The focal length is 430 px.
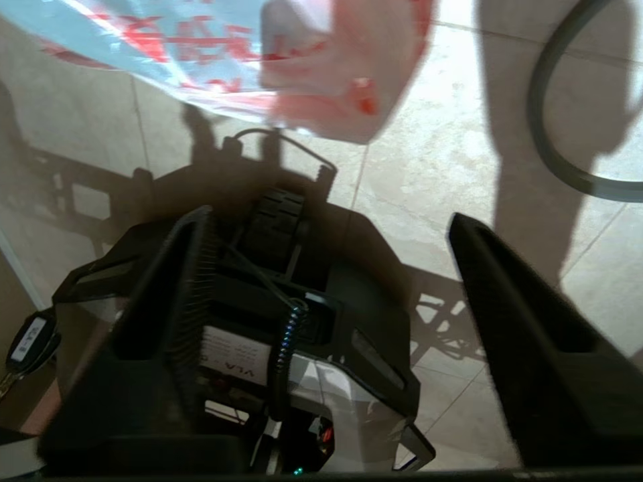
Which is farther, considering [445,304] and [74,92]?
[445,304]

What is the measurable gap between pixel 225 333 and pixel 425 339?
464mm

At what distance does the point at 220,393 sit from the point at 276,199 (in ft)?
0.841

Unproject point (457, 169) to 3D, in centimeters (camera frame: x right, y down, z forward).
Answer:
(16.3, -8.7, 53.6)

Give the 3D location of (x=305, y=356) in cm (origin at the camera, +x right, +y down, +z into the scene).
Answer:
(-1.7, 11.3, 42.5)

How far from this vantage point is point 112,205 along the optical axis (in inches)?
28.30

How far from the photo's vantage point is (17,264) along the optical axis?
0.928 meters

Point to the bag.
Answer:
(248, 54)

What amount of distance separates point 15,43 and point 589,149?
0.708 meters

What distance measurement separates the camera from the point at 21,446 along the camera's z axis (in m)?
0.370

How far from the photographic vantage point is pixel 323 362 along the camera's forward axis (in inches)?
16.77

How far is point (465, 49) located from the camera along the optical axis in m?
0.439

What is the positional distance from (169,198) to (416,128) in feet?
1.296

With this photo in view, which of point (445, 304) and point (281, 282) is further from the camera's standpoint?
point (445, 304)

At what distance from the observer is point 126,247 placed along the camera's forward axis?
1.753 ft

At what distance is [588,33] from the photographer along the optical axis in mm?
406

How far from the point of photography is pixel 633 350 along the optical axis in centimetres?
68.8
